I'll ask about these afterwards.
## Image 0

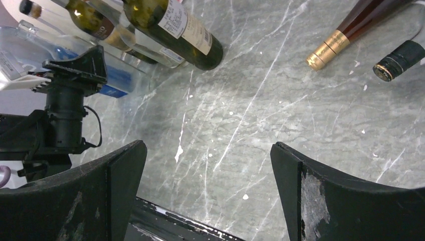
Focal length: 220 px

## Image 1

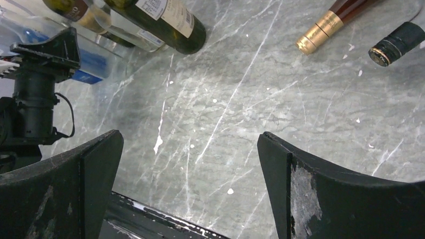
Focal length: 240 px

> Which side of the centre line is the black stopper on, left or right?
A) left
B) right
B) right
